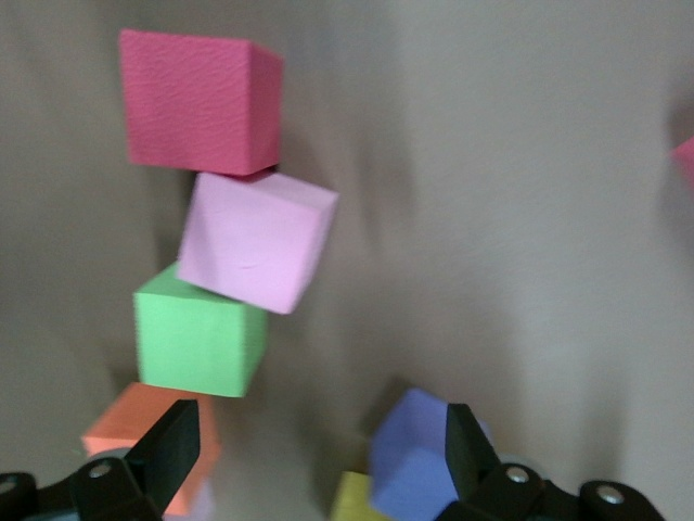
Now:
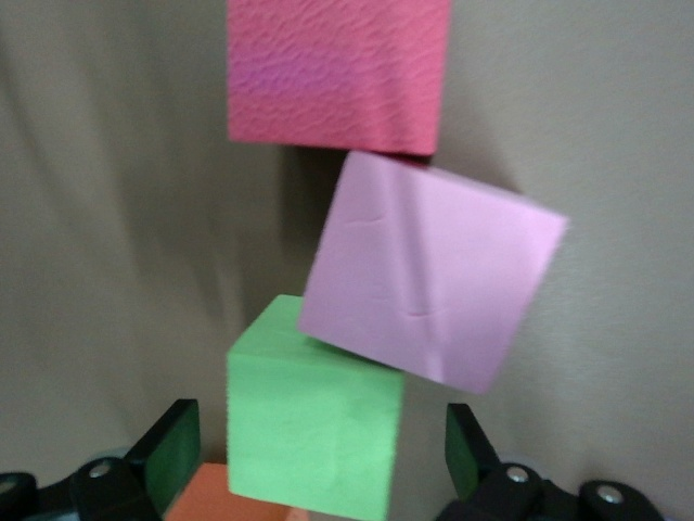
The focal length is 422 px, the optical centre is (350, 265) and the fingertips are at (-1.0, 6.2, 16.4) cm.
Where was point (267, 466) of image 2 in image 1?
[166, 364]
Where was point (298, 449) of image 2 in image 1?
[185, 353]
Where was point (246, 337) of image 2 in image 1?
[149, 282]
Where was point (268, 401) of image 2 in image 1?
[163, 322]
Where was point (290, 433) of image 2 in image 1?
[179, 342]
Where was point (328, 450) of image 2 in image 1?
[203, 352]
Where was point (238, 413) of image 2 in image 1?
[144, 330]
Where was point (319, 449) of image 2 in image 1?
[197, 352]
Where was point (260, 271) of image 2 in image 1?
[170, 238]
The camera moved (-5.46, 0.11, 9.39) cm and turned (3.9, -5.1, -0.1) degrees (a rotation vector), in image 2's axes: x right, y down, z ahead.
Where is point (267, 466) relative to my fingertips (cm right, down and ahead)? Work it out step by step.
Match in image 1: (166, 364)
Lens distortion: small
With the camera's turn undone = (166, 364) rotated by (-3.9, 5.1, 0.1) degrees = (206, 391)
Parallax in y = 391 - 466 = -75 px
Pixels from centre = 391 - 265 = 126 px
Depth = (focal length * move down - pixels from centre * move ahead) / parallax = (422 * 0.11 - 126 * 9.39) / (-75) = (46.42 - 1183.14) / (-75) = -1136.72 / (-75) = 15.2 cm
Right of the camera = (x - centre x) * depth / focal length = (267 - 350) * 15.2 / 422 = -3.0 cm
Down from the camera = (y - centre y) * depth / focal length = (466 - 265) * 15.2 / 422 = 7.2 cm
Offset = (right, down, depth) - fingertips = (-3.0, 7.2, 15.2) - (-1.0, 6.2, 16.4) = (-2.0, 1.0, -1.2) cm
If I closed now, would that point be between the fingertips? yes
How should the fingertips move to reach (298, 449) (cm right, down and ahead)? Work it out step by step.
Match in image 1: (185, 353)
Lens distortion: small
With the camera's turn undone = (185, 353) rotated by (-3.9, 5.1, 0.1) degrees = (224, 380)
Parallax in x = 224 - 298 = -74 px
Pixels from centre = 224 - 350 = -126 px
Depth = (focal length * move right - pixels from centre * move ahead) / parallax = (422 * (-5.46) - (-126) * 9.39) / (-74) = (-2304.12 - (-1183.14)) / (-74) = -1120.98 / (-74) = 15.1 cm
Right of the camera = (x - centre x) * depth / focal length = (298 - 350) * 15.1 / 422 = -1.9 cm
Down from the camera = (y - centre y) * depth / focal length = (449 - 265) * 15.1 / 422 = 6.6 cm
Offset = (right, down, depth) - fingertips = (-1.9, 6.6, 15.1) - (-1.0, 6.2, 16.4) = (-0.9, 0.4, -1.3) cm
If I closed now, would that point be between the fingertips? yes
